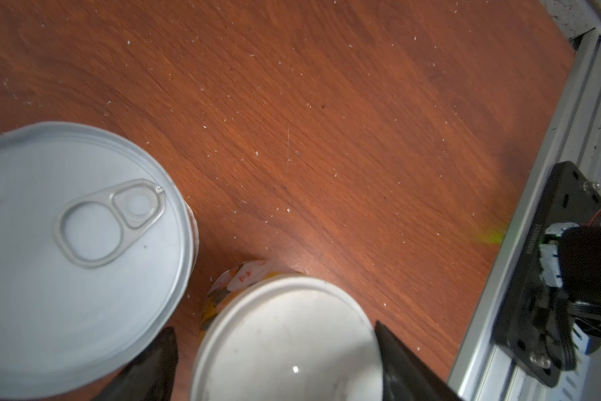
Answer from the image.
the white-lidded can near (76,230) lateral position vs fingertips: 62 mm to the left
the white-lidded can near (76,230) depth (from camera): 72 mm
